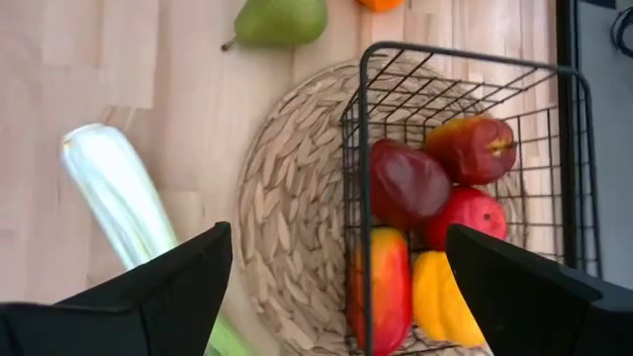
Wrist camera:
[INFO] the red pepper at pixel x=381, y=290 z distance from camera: 11in
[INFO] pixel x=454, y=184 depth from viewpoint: 13in
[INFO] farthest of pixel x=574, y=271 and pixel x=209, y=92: Pixel x=209, y=92
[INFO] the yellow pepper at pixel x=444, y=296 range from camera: 11in
